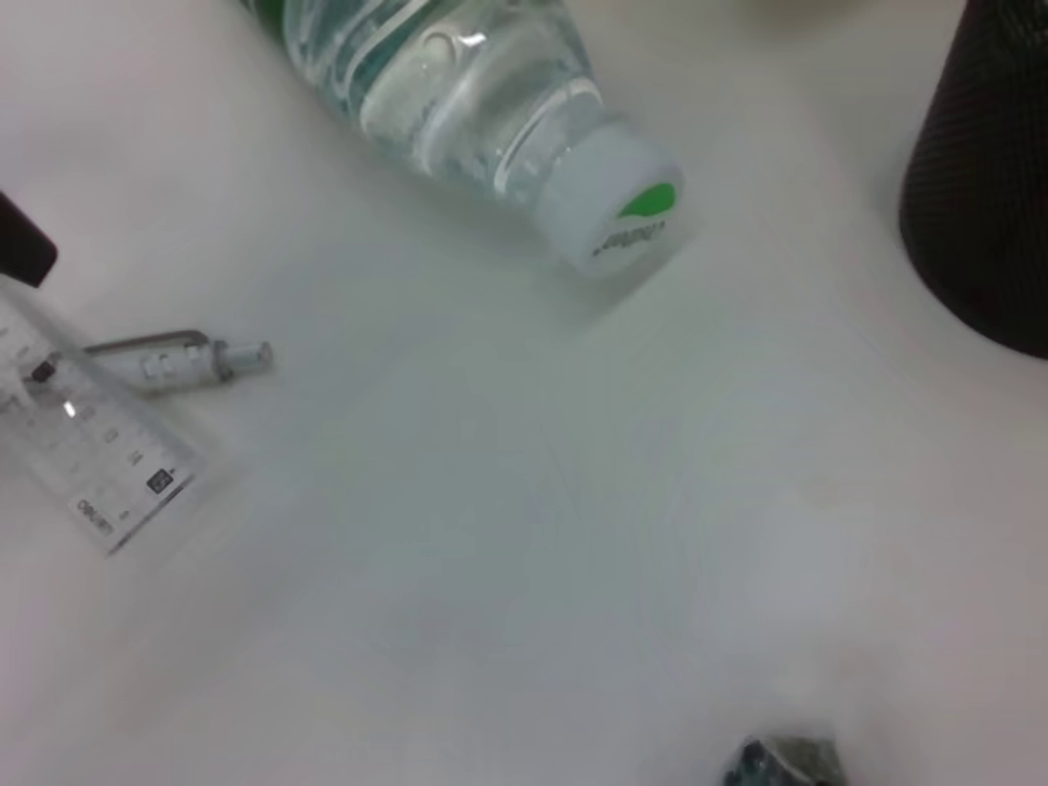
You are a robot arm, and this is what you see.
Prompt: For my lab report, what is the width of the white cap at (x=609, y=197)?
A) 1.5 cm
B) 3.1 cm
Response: B)

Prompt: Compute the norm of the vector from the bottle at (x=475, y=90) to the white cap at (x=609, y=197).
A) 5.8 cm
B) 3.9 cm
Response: B)

